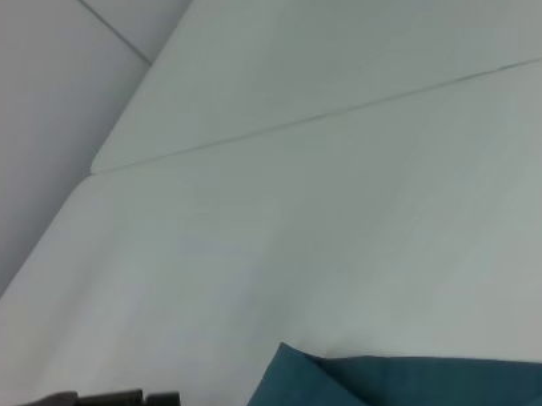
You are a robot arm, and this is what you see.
Q1. Compare the depth of point (378,305) and point (334,193); which is closer to the camera?
A1. Point (378,305), I think.

Q2. Roughly how much farther back than point (247,377) is point (205,3)?
A2. It's 54 cm farther away.

Q3. Need the closer of point (497,329) and point (216,265) to the camera.
A3. Point (497,329) is nearer the lens.

